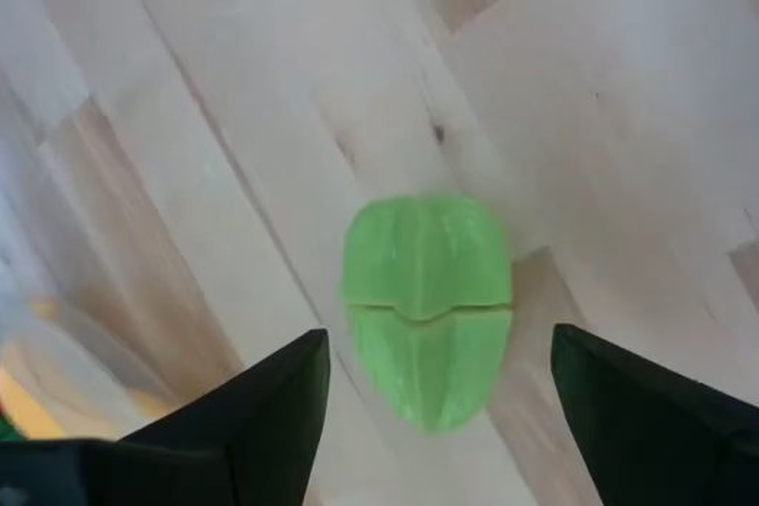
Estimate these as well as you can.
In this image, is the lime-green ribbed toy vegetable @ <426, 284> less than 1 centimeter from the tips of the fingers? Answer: No
